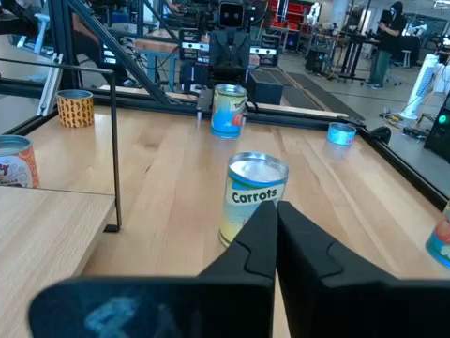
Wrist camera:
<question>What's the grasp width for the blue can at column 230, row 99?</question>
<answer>It measures about 6.3 cm.</answer>
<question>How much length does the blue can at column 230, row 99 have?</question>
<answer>It's 11.1 cm long.</answer>
